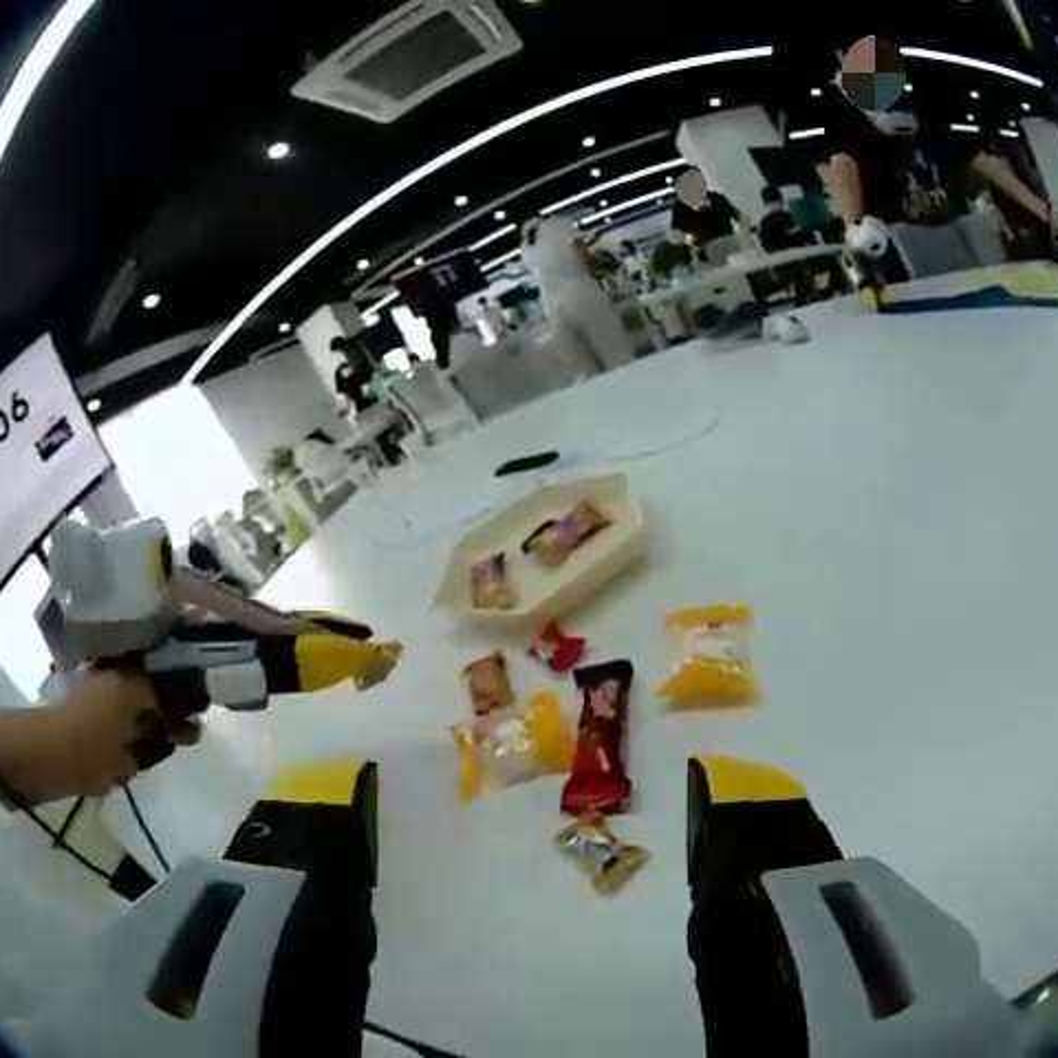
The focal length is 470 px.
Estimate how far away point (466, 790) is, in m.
0.250
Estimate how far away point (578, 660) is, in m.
0.308
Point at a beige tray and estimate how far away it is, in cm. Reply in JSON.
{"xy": [552, 594], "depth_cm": 33.2}
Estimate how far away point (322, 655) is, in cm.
22.2
